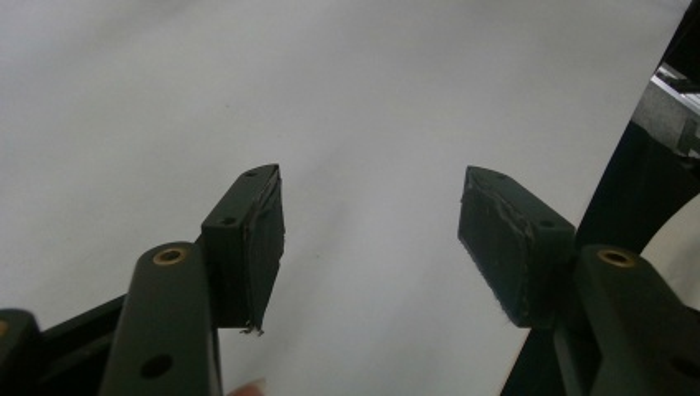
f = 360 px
<question>What depth does the camera see the point at (532, 132) at, in centimetres? Roughly is fine.</question>
<answer>22 cm</answer>
<question>Estimate how far from the lens the point at (413, 372) is. Answer in centimetres. Roughly is fine.</question>
<answer>15 cm</answer>
<question>What's the range from the camera to the point at (667, 207), in centimetres? Roughly is fine.</question>
<answer>31 cm</answer>
<question>Which one's further back, the point at (141, 195) or the point at (170, 18)?</question>
<answer>the point at (170, 18)</answer>
<question>From the camera, how far is the point at (113, 35), in centimetres? Roughly is fine.</question>
<answer>17 cm</answer>
